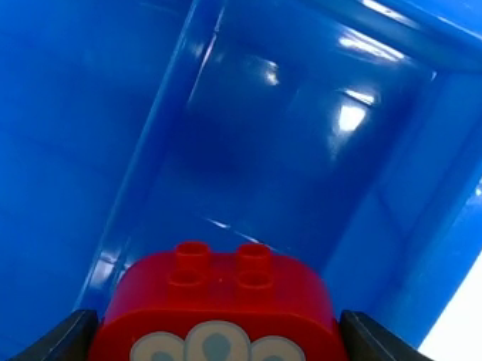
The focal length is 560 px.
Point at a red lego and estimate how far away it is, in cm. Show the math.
Pixel: (216, 346)
Opposite edges: (96, 338), (342, 344)
Span in pixels = √((342 - 96)² + (344 - 338)²) = 246 px
Real span ≈ 5.5 cm
Depth = focal length × real span / span in pixels = 560 × 5.5 / 246 = 12.5 cm
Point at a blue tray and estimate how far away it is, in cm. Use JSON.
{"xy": [223, 70], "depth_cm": 20.8}
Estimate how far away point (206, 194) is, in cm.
22.3
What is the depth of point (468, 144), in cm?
14.4
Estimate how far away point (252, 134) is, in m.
0.215
